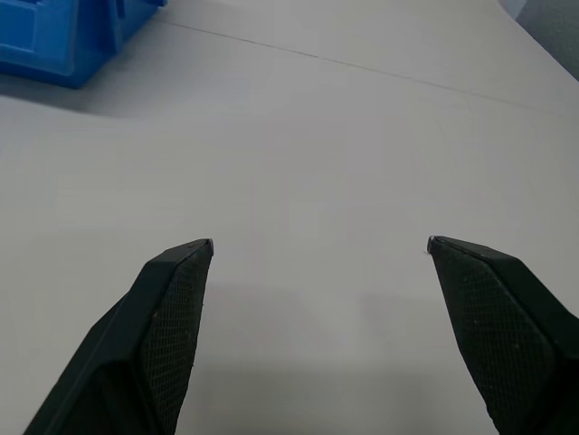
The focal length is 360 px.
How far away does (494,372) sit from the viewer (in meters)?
0.071

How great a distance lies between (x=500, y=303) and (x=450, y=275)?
0.073 ft

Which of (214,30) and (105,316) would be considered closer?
(105,316)

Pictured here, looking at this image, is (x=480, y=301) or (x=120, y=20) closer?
(x=480, y=301)

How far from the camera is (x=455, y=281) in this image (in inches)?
3.48

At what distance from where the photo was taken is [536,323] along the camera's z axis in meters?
0.061

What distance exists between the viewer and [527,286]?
0.068m

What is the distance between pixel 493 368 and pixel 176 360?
0.064 meters

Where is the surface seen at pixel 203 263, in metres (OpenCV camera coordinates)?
(-0.021, 0.012, 0.092)

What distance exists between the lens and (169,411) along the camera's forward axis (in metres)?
0.067

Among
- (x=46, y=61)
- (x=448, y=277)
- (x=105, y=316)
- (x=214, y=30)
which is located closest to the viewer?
(x=105, y=316)

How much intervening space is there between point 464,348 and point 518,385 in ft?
0.065

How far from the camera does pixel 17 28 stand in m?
0.164

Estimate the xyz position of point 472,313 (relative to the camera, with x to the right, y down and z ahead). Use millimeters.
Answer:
(42, 21, 80)

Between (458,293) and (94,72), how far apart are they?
0.715ft

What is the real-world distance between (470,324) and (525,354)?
0.018 m

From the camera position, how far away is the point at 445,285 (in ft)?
0.314

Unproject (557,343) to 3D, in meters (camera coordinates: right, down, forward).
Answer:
(0.044, 0.020, 0.057)

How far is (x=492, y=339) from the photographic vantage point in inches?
2.83

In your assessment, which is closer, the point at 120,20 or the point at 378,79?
the point at 120,20

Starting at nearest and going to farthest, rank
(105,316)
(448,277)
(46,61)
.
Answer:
1. (105,316)
2. (448,277)
3. (46,61)

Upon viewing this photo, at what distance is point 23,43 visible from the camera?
0.167m
